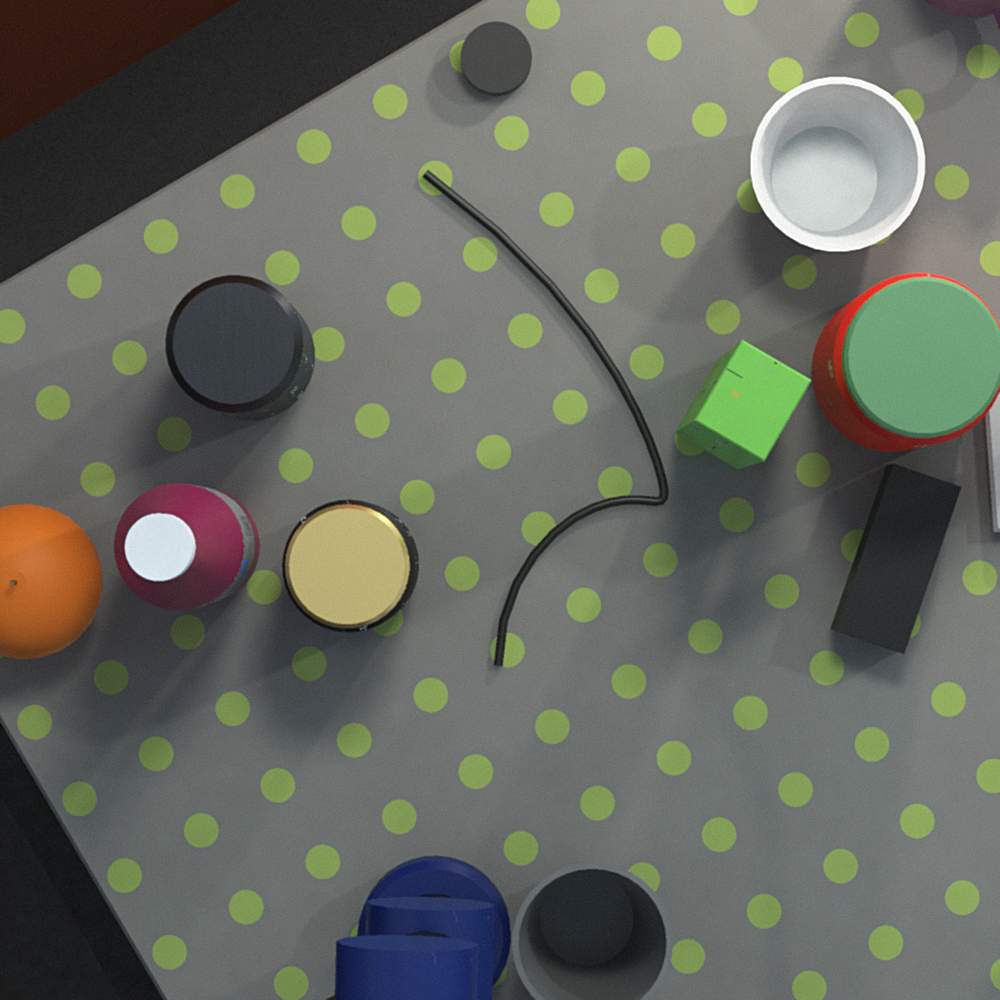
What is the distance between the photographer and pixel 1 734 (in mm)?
2617

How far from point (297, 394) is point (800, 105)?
290 millimetres

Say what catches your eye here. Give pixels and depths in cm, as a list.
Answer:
- block (895, 558): 180.0 cm
- bottle (186, 546): 160.2 cm

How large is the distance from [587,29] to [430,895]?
448 millimetres

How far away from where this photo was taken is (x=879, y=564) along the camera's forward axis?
1800mm

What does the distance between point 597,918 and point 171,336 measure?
375mm

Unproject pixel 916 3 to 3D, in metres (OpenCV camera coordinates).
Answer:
(0.213, -0.254, 1.836)

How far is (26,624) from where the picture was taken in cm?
176.5

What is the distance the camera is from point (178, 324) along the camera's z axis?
171.2cm

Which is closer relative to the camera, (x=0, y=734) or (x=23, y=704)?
(x=23, y=704)

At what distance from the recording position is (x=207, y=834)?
1831 mm

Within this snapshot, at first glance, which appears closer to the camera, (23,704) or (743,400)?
(743,400)

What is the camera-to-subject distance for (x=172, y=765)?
1.83 m

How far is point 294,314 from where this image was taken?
1.72 meters

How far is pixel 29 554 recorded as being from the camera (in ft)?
5.78

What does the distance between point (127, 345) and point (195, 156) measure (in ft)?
2.65

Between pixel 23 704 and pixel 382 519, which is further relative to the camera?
pixel 23 704

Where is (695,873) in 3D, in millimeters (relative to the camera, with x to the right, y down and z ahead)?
(100, 191, 1831)
